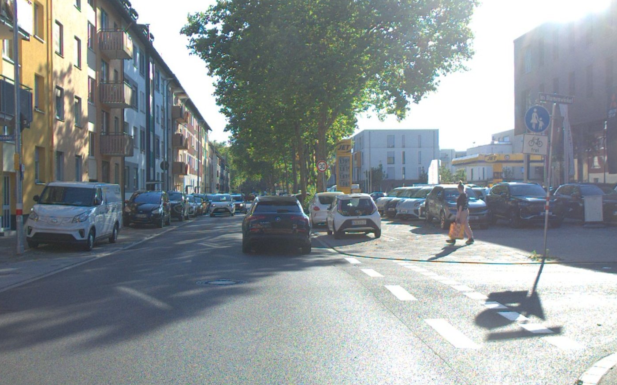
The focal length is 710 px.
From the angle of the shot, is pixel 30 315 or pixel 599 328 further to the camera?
pixel 30 315

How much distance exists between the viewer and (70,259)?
56.3ft

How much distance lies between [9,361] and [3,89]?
54.8 feet

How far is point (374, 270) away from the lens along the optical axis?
1387 cm

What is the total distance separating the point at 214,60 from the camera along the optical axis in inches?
1440

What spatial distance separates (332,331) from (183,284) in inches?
172

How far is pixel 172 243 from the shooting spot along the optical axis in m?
22.8

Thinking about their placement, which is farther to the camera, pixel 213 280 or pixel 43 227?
pixel 43 227

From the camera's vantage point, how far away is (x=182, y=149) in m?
78.7

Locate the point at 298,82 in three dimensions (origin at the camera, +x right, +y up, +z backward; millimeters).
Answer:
(-434, 4585, -30873)

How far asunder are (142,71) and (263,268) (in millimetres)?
43585

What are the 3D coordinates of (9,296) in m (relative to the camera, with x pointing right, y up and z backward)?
(-4.58, -1.53, -10.79)

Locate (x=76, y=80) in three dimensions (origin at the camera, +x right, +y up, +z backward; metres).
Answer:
(-11.44, 5.26, -34.72)

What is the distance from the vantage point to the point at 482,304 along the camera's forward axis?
961cm

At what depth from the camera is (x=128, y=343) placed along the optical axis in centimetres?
700

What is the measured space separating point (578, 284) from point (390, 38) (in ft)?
72.8

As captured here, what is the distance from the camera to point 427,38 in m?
32.8

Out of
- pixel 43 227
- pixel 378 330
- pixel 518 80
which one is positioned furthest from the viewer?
pixel 518 80

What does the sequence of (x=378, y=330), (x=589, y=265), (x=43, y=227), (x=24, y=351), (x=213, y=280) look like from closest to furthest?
(x=24, y=351)
(x=378, y=330)
(x=213, y=280)
(x=589, y=265)
(x=43, y=227)

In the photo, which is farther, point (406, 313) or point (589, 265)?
point (589, 265)

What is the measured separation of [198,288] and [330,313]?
9.27ft

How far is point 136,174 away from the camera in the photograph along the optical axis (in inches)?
2038

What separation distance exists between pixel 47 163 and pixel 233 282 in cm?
2046
